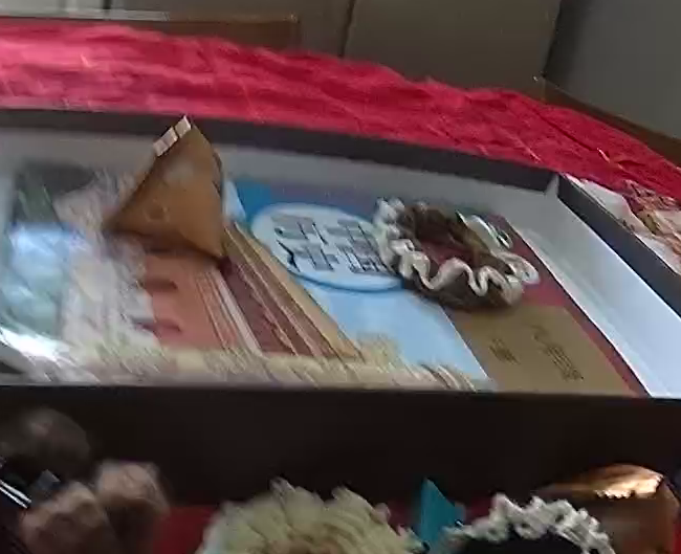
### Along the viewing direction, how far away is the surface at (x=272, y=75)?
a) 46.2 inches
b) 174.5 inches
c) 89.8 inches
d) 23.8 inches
d)

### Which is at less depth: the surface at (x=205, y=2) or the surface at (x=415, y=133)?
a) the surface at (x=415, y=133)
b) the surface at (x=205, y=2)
a)

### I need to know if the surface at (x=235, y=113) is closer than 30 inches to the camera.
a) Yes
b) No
a)

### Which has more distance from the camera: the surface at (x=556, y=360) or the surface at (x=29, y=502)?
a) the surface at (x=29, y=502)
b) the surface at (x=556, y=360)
b)

